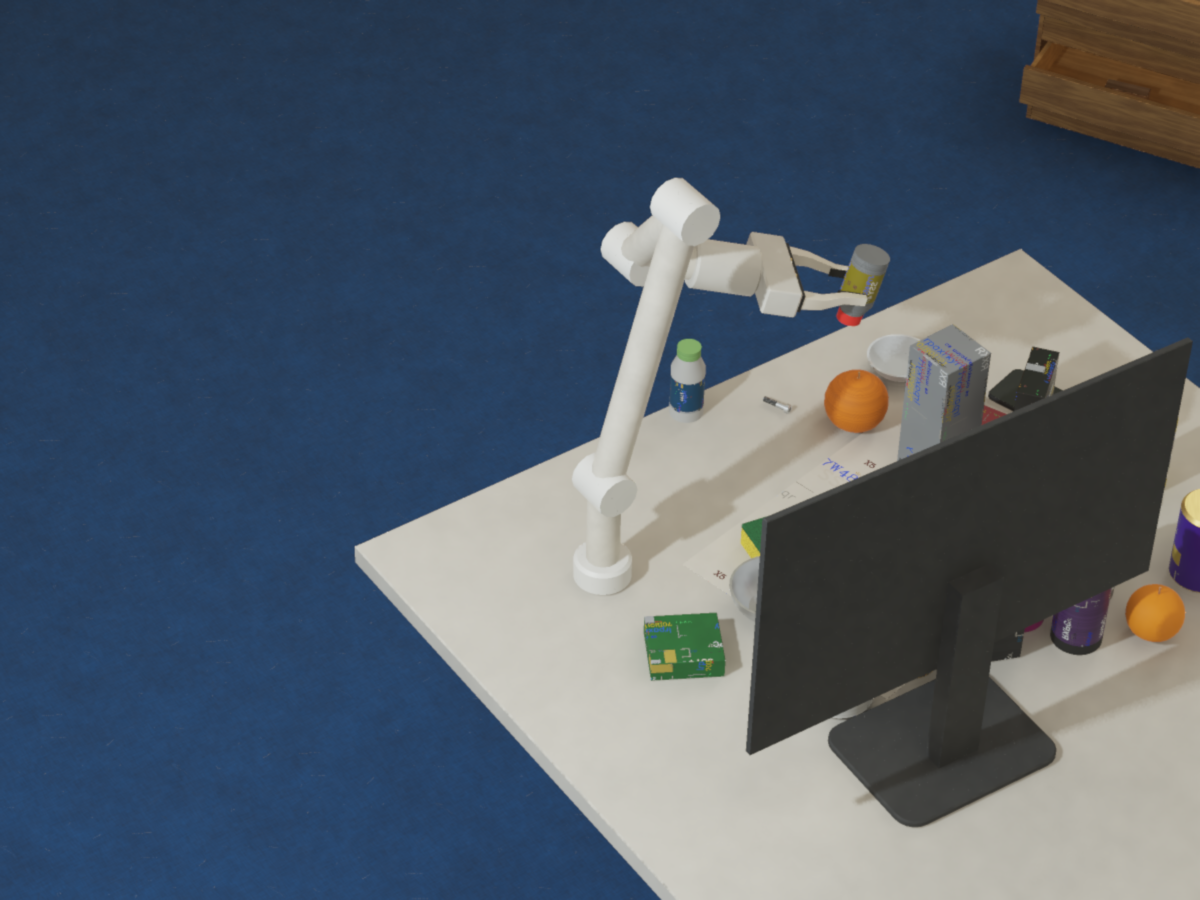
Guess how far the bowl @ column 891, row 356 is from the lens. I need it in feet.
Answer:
12.7 feet
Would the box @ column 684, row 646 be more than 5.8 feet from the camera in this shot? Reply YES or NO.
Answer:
YES
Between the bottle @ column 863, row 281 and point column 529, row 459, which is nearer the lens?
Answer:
the bottle @ column 863, row 281
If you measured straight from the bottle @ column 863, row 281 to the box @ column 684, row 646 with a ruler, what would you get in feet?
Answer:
1.6 feet
